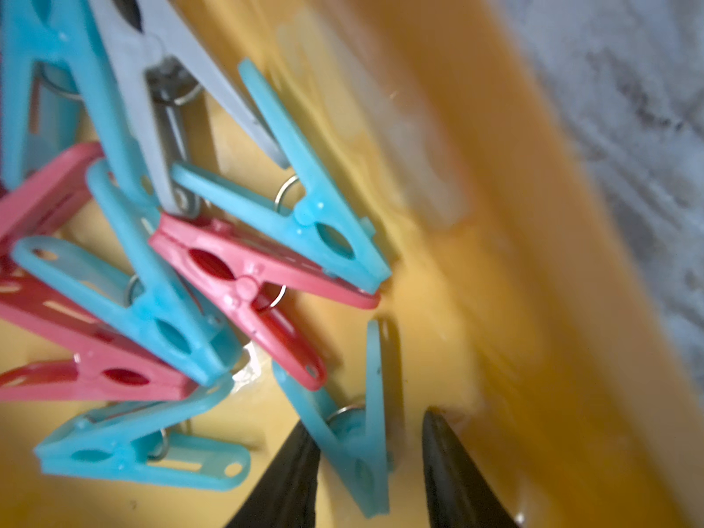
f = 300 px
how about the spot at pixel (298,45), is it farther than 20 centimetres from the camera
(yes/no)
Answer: no
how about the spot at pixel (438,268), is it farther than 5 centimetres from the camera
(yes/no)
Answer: yes
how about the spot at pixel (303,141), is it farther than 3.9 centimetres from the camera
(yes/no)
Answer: yes
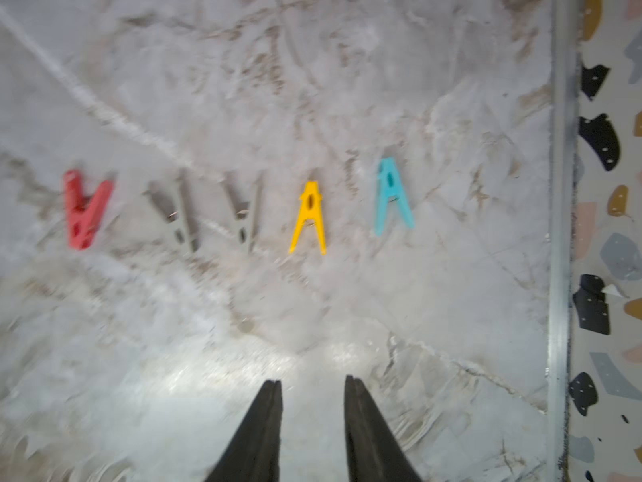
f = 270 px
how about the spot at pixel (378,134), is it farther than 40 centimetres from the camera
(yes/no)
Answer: no
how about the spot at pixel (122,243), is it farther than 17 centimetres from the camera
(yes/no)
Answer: yes
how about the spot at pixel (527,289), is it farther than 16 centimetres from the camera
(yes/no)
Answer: yes
